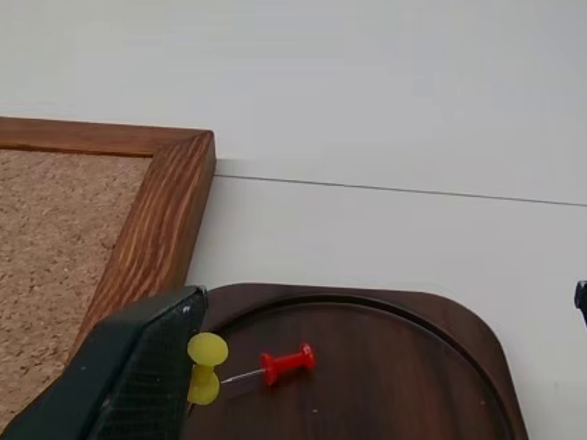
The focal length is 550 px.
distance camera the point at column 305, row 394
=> 136 millimetres
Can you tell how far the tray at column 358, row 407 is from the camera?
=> 133 millimetres
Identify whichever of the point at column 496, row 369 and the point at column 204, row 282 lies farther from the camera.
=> The point at column 204, row 282
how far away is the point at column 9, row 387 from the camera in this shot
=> 128 millimetres
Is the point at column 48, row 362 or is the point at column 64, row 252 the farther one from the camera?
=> The point at column 64, row 252
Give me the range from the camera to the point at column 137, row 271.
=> 156 millimetres
